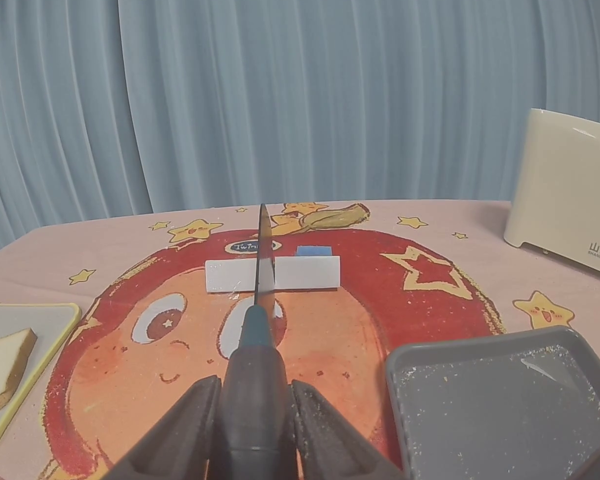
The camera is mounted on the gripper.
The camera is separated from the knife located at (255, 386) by 6 cm.
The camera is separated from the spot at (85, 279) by 24 cm.
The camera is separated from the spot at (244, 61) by 73 cm.
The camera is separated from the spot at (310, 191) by 93 cm.
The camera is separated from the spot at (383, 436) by 11 cm.
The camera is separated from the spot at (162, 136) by 83 cm.
